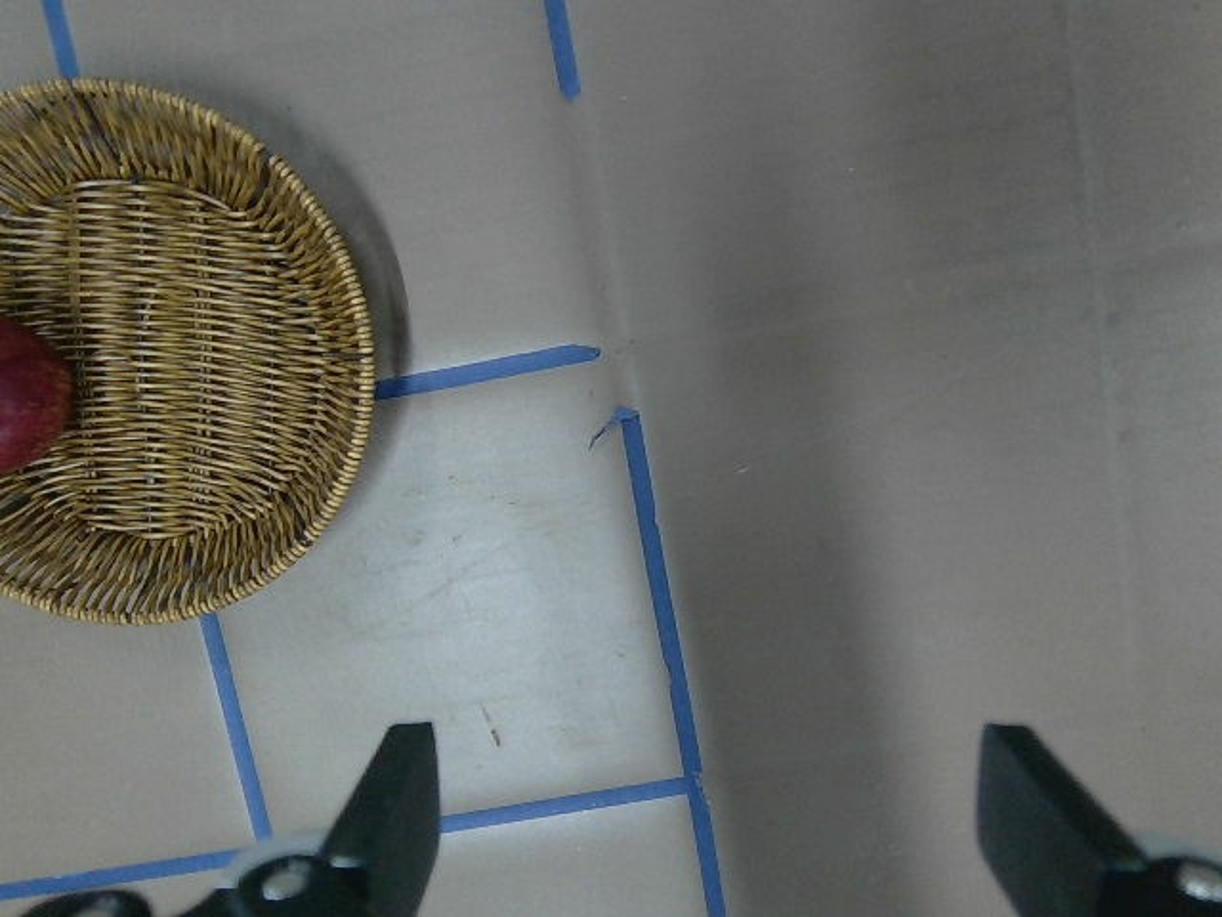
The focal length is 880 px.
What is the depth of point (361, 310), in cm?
40.9
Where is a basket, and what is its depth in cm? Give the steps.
Location: (189, 342)
Opposite edges: (189, 100), (189, 618)
Apparent size = 618 − 100 = 518 px
Actual size ≈ 24.0 cm
Depth = focal length × actual size / apparent size = 880 × 24.0 / 518 = 40.8 cm
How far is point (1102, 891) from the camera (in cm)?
10.8
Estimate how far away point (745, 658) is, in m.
0.46
